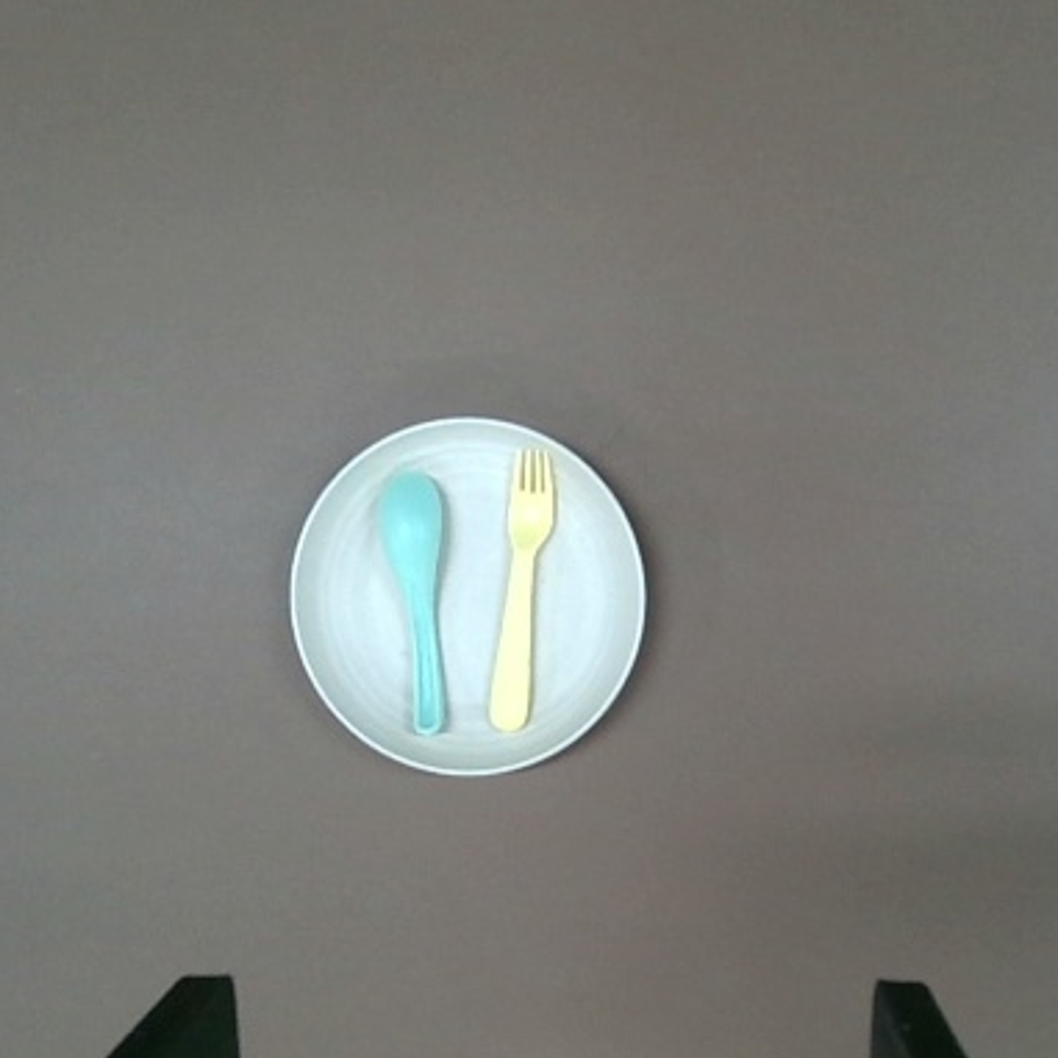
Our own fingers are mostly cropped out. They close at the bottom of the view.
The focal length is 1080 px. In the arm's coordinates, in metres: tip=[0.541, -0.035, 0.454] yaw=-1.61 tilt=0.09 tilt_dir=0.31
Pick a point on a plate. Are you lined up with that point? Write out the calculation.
Plate: at (592, 601)
Going straight down, the gripper lands at: (631, 752)
Gap right in the picture ≈ -0.019 m
Gap up in the picture ≈ 0.086 m
Picture right, in the arm's axes = (cos(yaw), sin(yaw)) = (cos(-1.61), sin(-1.61)) = (-0.039, -0.999)
Picture up, in the arm's axes = (-sin(yaw), cos(yaw)) = (0.999, -0.039)
Move = gap right × picture right + gap up × picture up = -0.019 × (-0.039, -0.999) + 0.086 × (0.999, -0.039) = (0.087, 0.016) m
Target = tip + move = (0.541, -0.035) + (0.087, 0.016) = (0.628, -0.019) m
Distance to move = √(0.087² + 0.016²) = 0.088 m
Lined up (within 0.02 m)? 0.088 ≥ 0.02, so no
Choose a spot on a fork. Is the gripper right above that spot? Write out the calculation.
Fork: at (520, 595)
Going straight down, the gripper lands at: (631, 752)
Gap right in the picture ≈ -0.060 m
Gap up in the picture ≈ 0.090 m
Picture right, in the arm's axes = (cos(yaw), sin(yaw)) = (cos(-1.61), sin(-1.61)) = (-0.039, -0.999)
Picture up, in the arm's axes = (-sin(yaw), cos(yaw)) = (0.999, -0.039)
Move = gap right × picture right + gap up × picture up = -0.060 × (-0.039, -0.999) + 0.090 × (0.999, -0.039) = (0.092, 0.056) m
Target = tip + move = (0.541, -0.035) + (0.092, 0.056) = (0.633, 0.021) m
Distance to move = √(0.092² + 0.056²) = 0.108 m
Lined up (within 0.02 m)? 0.108 ≥ 0.02, so no
